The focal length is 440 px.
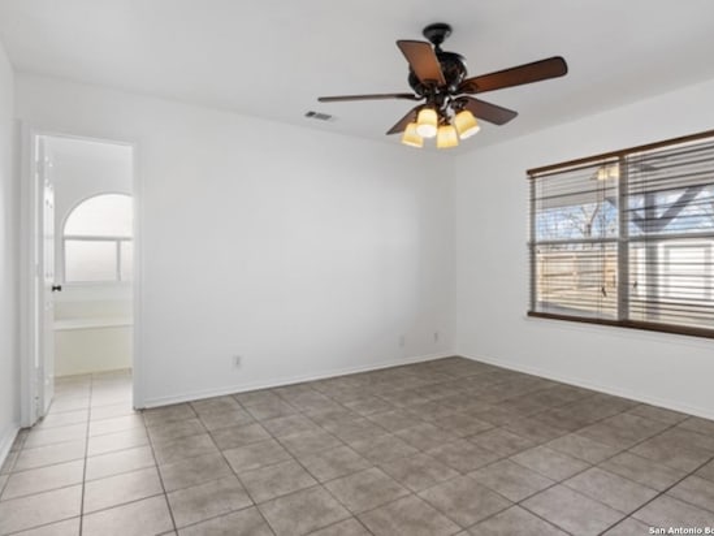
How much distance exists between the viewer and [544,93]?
3504mm

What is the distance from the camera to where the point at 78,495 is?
236 cm

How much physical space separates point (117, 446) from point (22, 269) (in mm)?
1498

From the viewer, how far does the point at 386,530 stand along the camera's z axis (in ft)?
6.51

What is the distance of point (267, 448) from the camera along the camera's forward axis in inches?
114

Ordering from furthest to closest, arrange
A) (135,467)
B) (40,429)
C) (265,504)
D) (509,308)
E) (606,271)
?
(509,308) > (606,271) > (40,429) > (135,467) > (265,504)

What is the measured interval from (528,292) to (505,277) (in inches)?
13.4

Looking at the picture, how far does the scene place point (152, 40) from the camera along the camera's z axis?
2825mm

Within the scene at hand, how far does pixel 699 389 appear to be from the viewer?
10.9ft

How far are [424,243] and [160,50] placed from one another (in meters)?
3.44

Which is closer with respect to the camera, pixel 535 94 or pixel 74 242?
pixel 535 94

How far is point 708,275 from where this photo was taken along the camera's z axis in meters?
3.29

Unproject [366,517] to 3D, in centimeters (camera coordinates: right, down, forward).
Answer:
(5, 120, 209)

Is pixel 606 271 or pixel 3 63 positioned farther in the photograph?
pixel 606 271

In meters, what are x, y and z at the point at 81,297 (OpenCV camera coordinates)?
(-3.43, 0.37, 5.58)

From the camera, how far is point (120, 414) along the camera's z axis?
3588mm

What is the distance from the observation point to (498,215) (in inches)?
198

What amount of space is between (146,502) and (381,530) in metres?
1.21

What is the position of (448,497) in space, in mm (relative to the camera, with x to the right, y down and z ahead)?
(476, 1194, 2251)

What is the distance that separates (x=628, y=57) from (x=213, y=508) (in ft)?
12.2

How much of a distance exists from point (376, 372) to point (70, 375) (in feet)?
10.9

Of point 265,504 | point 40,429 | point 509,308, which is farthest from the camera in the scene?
point 509,308

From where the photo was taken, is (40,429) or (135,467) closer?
(135,467)
